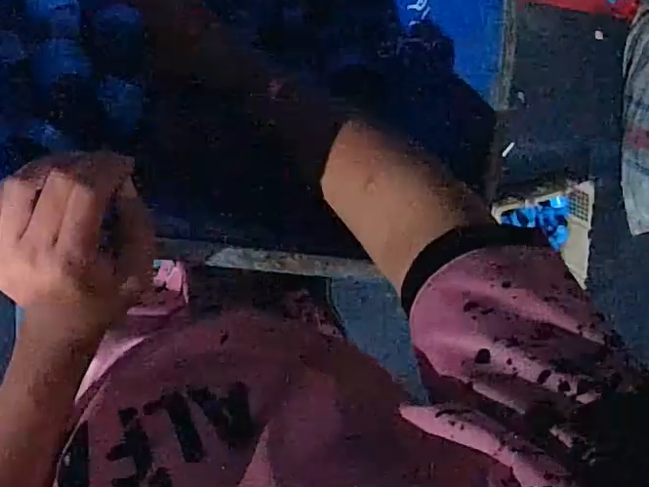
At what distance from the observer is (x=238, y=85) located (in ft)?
1.83

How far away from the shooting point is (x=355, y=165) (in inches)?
15.62

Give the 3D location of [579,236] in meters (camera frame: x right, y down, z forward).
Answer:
(0.754, -0.011, 1.641)

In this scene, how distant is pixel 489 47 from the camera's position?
1.507 ft

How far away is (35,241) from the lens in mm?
310

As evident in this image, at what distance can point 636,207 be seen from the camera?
66.99 inches

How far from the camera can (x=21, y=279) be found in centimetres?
31.3

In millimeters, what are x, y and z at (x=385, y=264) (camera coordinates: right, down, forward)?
(41, 14, 398)

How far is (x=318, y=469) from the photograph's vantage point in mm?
265

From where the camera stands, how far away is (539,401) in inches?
9.42

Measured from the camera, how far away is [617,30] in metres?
1.65
